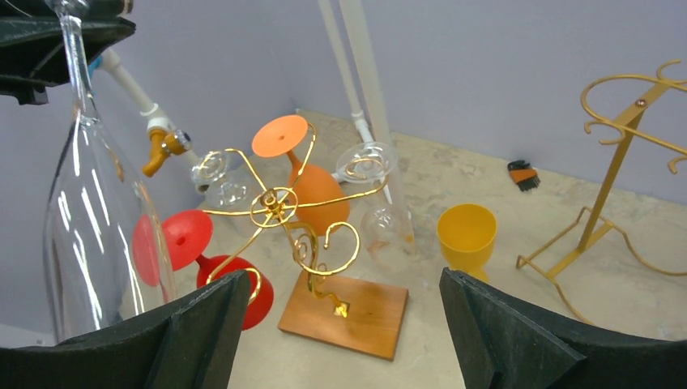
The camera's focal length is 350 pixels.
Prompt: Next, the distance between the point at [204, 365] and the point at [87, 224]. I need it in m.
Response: 0.129 m

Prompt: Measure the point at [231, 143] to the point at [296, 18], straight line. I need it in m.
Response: 0.367 m

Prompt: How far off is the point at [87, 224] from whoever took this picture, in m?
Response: 0.175 m

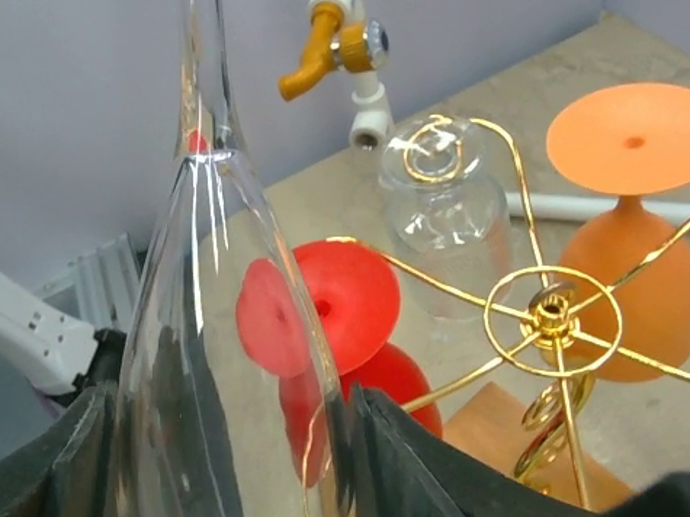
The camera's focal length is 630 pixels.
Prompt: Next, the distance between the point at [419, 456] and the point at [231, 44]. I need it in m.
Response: 0.716 m

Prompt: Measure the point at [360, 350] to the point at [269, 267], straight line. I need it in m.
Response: 0.161 m

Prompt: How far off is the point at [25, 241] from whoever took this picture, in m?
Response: 0.789 m

